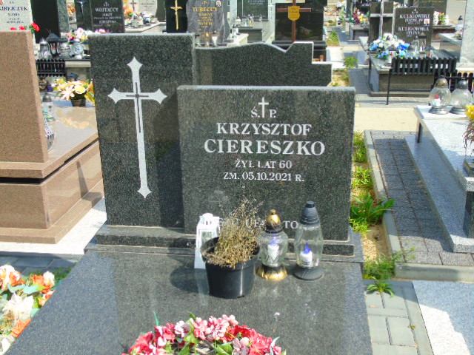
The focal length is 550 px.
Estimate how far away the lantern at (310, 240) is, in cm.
181.4
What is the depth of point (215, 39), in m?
8.736
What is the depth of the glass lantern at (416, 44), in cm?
816.2
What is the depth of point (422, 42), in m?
7.716
